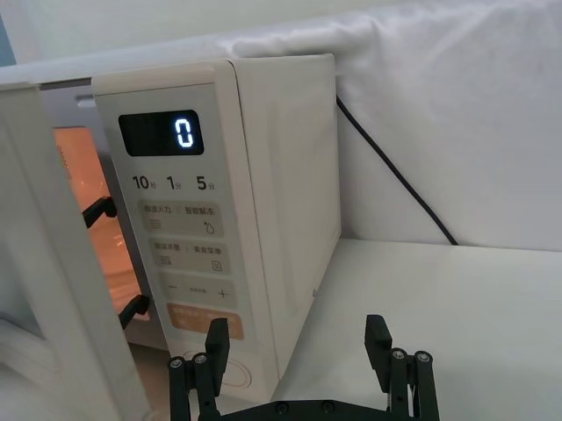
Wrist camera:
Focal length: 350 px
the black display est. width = 0.02 m
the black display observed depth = 0.19 m
